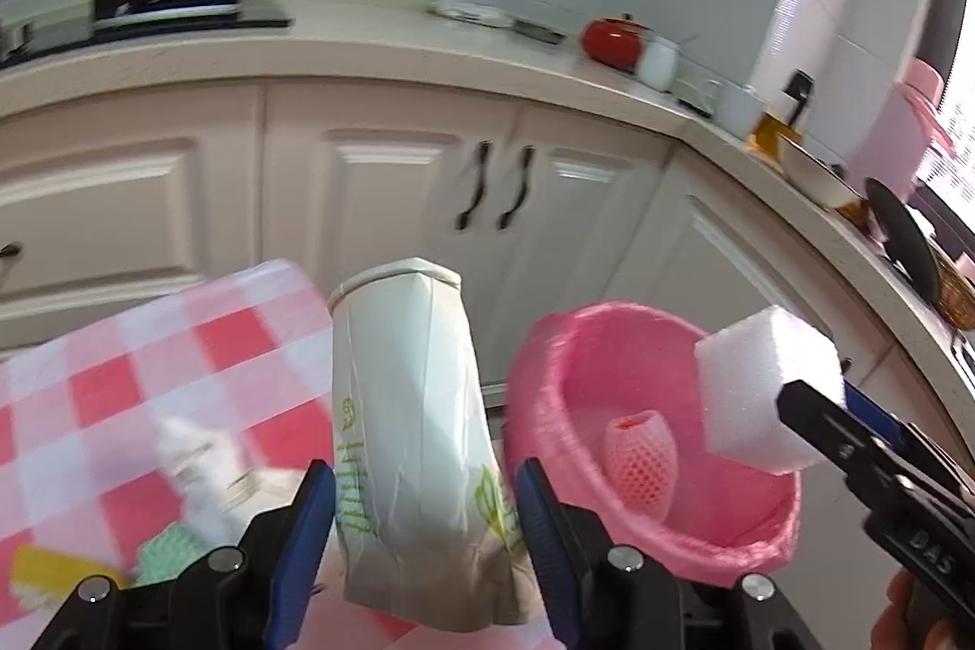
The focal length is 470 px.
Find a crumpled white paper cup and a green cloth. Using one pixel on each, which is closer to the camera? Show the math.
Crumpled white paper cup: pixel (414, 433), depth ≈ 10.1 cm
Green cloth: pixel (165, 553), depth ≈ 18.5 cm
Comparison: 10.1 < 18.5
Answer: crumpled white paper cup
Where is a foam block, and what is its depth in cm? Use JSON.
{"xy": [766, 380], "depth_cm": 15.6}
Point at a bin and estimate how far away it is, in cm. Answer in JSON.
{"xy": [579, 389], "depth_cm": 41.2}
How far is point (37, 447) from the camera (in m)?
0.238
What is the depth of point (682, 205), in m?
0.621
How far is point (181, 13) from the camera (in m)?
0.404
